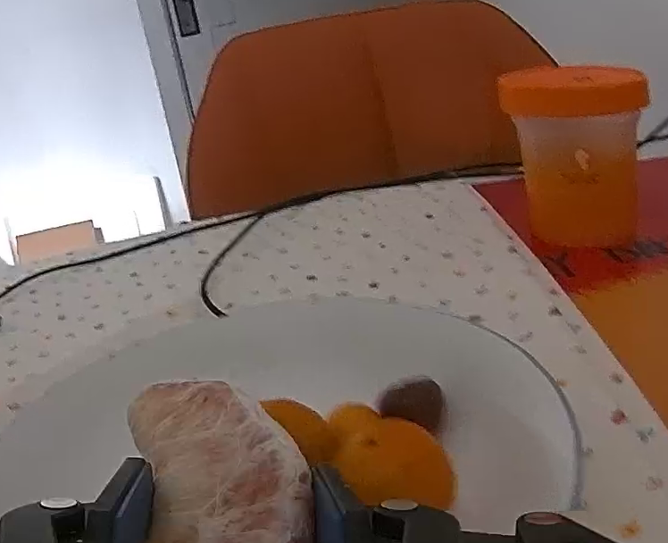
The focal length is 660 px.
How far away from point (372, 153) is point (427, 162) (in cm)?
6.6

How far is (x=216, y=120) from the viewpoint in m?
0.727

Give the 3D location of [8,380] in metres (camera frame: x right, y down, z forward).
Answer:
(-0.191, 0.063, 0.355)

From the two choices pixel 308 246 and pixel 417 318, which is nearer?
pixel 417 318

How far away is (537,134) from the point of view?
15.63 inches

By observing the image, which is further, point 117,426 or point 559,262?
point 559,262

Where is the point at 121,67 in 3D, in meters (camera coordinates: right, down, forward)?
(-0.545, -0.546, 1.635)

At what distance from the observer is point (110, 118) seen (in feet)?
5.501

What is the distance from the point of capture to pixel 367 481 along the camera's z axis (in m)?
0.186

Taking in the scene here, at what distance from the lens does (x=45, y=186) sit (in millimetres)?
1711

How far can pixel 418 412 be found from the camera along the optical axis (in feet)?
0.768

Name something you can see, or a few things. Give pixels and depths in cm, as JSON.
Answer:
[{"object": "orange-lidded cup", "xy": [578, 154], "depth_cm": 38.3}, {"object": "plate", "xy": [500, 386], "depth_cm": 22.7}, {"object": "peeled pomelo segment", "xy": [220, 512], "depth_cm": 11.6}, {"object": "dark plum", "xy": [411, 398], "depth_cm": 23.7}]

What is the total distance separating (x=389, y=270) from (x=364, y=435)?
0.225 m

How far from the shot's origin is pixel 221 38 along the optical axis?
163.3 centimetres

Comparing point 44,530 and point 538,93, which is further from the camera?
point 538,93

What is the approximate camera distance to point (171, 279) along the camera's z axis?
0.461 metres

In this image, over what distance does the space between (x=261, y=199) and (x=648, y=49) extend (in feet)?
2.354

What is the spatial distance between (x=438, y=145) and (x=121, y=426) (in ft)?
1.973
